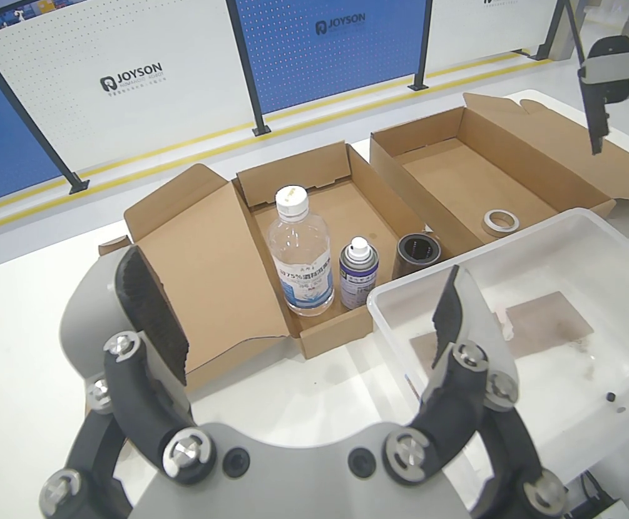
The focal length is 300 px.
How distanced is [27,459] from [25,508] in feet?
0.178

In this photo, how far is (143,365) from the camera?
0.080 meters

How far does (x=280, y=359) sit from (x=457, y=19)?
120.54 inches

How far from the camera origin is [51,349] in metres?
0.402

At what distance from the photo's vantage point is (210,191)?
1.636 feet

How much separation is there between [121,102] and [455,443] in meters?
2.545

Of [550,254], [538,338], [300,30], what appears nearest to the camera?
[538,338]

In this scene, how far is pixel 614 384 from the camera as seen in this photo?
318 mm

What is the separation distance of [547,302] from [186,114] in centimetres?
241.8

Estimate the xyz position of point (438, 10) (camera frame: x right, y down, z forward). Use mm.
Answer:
(960, -1916, 2209)

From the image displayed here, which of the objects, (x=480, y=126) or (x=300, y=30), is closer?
(x=480, y=126)

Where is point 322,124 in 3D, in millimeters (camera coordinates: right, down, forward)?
(66, -1049, 2296)

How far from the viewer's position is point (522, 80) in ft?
7.992

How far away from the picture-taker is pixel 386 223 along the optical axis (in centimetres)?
49.2

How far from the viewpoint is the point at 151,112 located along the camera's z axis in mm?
2026

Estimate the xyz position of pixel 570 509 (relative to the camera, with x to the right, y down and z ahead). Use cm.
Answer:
(23.1, 22.4, 25.3)

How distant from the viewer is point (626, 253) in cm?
31.9

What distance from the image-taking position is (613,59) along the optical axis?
0.223 m

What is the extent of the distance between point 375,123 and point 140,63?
1.660 m

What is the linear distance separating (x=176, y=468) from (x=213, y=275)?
14.03 inches

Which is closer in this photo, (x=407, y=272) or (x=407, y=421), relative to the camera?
(x=407, y=421)

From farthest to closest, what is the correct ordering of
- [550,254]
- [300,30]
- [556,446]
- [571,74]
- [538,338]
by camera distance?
[571,74]
[300,30]
[550,254]
[538,338]
[556,446]

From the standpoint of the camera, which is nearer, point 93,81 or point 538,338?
point 538,338
